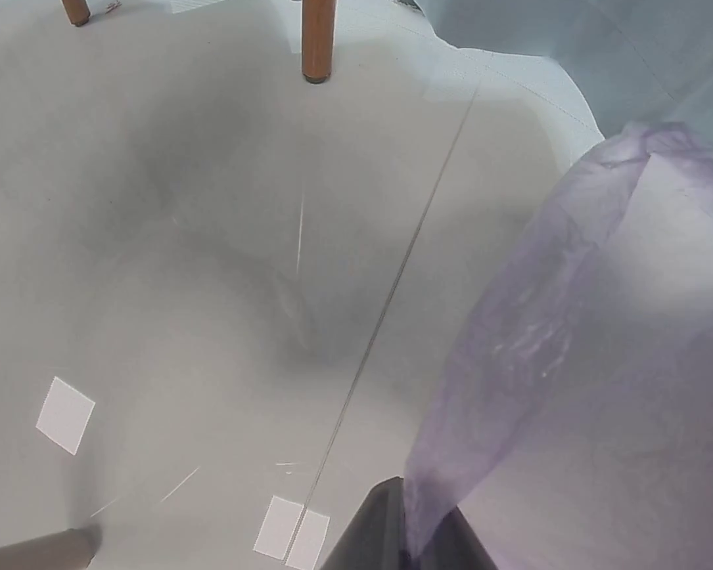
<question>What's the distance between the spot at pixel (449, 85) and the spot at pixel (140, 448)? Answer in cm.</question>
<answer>~40.5 cm.</answer>
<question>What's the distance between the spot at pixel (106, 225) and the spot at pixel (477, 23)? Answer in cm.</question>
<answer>~36.8 cm.</answer>
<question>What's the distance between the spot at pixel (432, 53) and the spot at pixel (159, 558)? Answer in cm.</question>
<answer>~50.1 cm.</answer>
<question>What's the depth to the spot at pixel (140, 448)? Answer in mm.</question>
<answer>~181 mm.</answer>
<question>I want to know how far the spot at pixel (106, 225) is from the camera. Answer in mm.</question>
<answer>~222 mm.</answer>
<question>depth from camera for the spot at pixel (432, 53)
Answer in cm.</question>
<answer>~33.2 cm.</answer>
